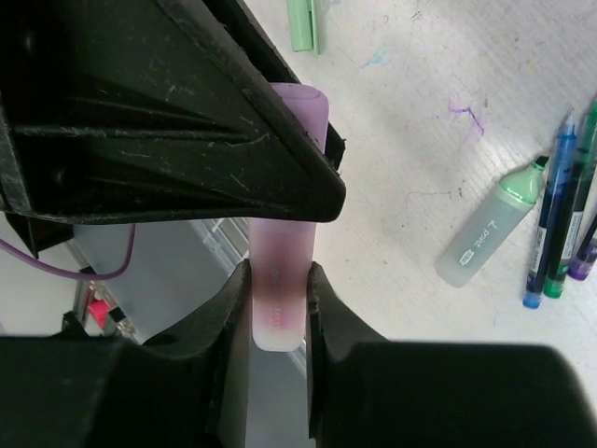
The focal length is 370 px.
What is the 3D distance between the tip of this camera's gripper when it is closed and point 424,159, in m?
0.148

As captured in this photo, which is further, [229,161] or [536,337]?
[536,337]

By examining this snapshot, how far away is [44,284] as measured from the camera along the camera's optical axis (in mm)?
1423

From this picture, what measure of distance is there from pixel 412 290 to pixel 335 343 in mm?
243

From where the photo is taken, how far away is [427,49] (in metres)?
0.219

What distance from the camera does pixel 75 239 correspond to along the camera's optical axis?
0.777 metres

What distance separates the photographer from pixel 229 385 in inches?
3.48

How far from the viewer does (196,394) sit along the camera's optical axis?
0.060 metres

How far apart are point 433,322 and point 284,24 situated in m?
0.259

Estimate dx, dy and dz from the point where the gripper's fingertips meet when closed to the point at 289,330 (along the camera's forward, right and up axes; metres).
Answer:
(0.007, 0.002, -0.027)

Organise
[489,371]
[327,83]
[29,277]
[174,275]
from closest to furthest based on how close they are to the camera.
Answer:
[489,371] → [327,83] → [174,275] → [29,277]

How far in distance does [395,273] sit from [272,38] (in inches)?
8.25

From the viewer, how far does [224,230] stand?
42.8cm

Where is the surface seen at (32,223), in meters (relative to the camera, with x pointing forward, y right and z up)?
(0.653, -0.482, 0.011)

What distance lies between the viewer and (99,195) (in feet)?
0.311

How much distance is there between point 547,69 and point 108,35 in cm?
20.8

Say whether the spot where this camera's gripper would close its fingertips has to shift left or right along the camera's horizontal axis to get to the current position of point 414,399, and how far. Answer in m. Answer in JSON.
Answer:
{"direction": "right", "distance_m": 0.016}

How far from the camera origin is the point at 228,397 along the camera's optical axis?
87 mm

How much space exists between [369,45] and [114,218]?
21.0 centimetres

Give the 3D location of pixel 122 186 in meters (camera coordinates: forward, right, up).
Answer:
(0.097, -0.047, 0.012)

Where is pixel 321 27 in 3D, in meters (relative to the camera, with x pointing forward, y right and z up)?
(0.255, 0.016, 0.142)

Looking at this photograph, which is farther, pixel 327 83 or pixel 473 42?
pixel 327 83

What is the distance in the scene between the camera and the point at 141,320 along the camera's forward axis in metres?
0.724

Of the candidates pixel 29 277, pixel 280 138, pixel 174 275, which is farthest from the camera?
pixel 29 277

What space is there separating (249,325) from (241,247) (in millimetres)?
301

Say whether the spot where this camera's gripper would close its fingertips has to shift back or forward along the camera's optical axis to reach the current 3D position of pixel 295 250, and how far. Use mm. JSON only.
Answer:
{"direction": "back", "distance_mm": 18}

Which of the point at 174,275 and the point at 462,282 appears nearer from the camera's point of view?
the point at 462,282
